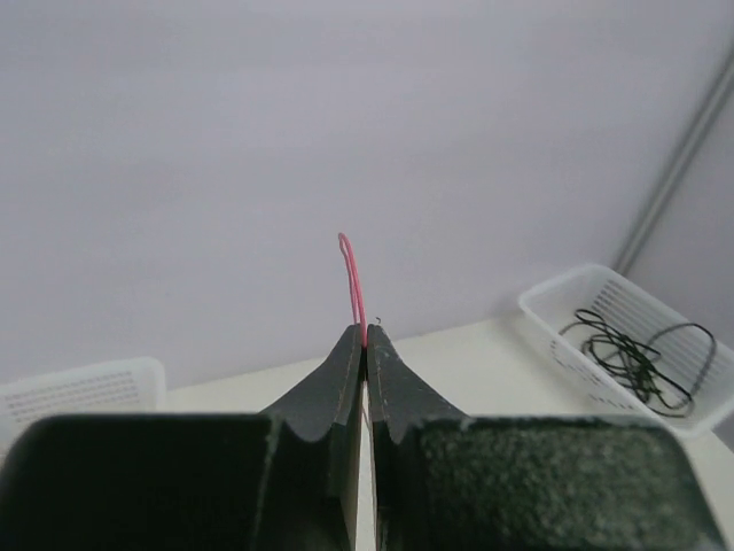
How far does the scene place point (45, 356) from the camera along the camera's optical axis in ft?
2.048

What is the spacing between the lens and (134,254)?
0.571 metres

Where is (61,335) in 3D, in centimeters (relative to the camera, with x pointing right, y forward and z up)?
(-42.4, 61.2, -7.3)

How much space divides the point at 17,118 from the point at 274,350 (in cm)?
47.9

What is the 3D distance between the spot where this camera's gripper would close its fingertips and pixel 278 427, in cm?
11.6

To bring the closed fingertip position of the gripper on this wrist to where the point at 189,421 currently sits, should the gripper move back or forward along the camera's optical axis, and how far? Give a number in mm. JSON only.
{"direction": "back", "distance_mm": 115}

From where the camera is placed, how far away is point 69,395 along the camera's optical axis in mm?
661

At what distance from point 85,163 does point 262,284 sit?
0.276 m

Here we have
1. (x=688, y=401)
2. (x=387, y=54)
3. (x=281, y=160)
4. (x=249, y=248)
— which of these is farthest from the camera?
(x=688, y=401)

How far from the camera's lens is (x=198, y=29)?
0.441 m

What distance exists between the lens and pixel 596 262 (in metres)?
0.956

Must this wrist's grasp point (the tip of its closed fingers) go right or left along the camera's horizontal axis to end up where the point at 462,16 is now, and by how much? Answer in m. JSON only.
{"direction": "right", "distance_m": 0.111}

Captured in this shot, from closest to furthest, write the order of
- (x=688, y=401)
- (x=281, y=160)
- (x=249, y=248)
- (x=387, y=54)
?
(x=387, y=54) < (x=281, y=160) < (x=249, y=248) < (x=688, y=401)

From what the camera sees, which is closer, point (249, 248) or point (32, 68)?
point (32, 68)

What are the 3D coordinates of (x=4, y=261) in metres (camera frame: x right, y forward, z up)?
(-0.426, 0.518, 0.025)

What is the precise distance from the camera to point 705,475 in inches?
28.21

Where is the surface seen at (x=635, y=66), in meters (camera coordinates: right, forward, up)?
(0.391, 0.653, 0.318)

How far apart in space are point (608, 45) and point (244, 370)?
2.461ft

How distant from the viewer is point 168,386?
74.8 centimetres

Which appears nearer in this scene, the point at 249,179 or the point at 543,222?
the point at 249,179

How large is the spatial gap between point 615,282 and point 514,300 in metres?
0.216

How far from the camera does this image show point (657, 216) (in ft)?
2.899

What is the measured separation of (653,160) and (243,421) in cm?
95.9

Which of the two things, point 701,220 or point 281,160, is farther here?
point 701,220

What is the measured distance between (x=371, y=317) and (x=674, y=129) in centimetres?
62.2

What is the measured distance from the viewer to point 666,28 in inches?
24.84

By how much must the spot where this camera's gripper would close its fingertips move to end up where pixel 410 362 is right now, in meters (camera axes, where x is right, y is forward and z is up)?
(0.078, 0.700, -0.132)
